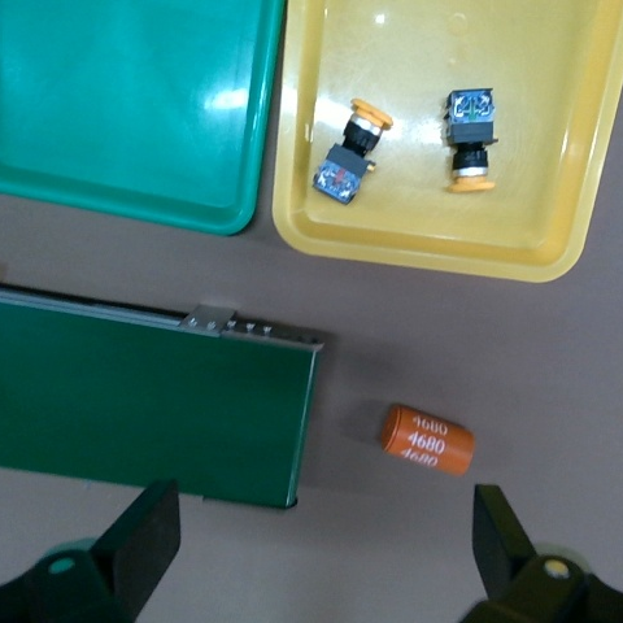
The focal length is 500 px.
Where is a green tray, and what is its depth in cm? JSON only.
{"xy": [85, 390], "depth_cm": 40.6}
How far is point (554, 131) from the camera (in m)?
0.427
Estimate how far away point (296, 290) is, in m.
0.460
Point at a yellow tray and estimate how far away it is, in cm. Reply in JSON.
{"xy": [552, 57], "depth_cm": 41.1}
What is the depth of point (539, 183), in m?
0.438
